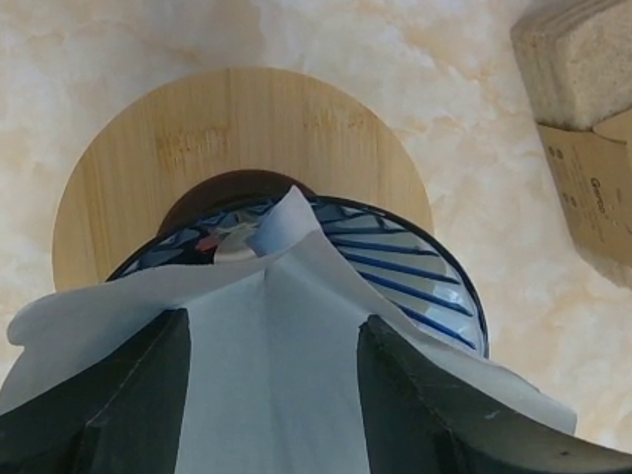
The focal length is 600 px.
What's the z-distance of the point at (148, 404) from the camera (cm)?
10.2 cm

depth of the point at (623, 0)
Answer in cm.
29.0 cm

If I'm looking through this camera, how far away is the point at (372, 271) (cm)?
15.0 cm

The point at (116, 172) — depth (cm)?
16.8 cm

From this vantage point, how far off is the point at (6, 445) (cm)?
6.5 cm

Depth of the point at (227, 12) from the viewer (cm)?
30.0 cm

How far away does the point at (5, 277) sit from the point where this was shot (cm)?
30.9 cm

